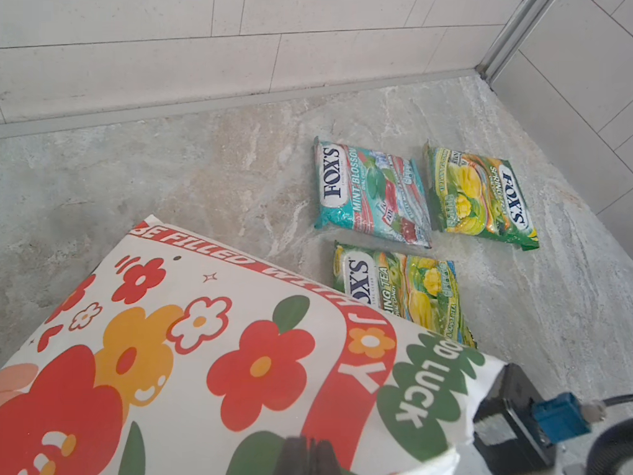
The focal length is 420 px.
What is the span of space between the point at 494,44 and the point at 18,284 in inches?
32.01

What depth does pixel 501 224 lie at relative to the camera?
1.873 ft

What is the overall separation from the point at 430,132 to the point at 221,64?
0.326m

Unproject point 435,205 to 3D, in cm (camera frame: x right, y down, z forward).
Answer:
(16.0, -4.1, 56.7)

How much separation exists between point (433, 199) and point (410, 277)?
0.139 meters

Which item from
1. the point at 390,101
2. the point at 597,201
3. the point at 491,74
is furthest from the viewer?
the point at 491,74

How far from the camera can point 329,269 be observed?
46.7 centimetres

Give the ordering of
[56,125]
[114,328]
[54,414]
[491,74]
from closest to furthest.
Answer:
[54,414] < [114,328] < [56,125] < [491,74]

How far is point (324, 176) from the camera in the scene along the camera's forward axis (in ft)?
1.700

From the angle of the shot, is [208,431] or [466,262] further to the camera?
[466,262]

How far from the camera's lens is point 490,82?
0.814 m

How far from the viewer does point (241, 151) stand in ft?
1.663

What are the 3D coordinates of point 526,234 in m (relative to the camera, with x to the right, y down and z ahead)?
(0.283, -0.004, 0.573)

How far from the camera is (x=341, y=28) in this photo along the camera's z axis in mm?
572

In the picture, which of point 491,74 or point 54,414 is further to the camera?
point 491,74

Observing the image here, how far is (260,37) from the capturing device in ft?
1.703

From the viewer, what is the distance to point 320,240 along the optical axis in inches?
18.92

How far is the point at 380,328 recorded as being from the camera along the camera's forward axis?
0.169 m

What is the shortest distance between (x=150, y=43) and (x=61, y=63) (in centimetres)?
9.4

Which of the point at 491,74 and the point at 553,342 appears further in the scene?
the point at 491,74

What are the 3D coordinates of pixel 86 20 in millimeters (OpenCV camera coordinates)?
(-234, -206, 404)

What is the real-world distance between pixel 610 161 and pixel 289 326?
72.2 cm

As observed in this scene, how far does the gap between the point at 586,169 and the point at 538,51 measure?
0.210 meters
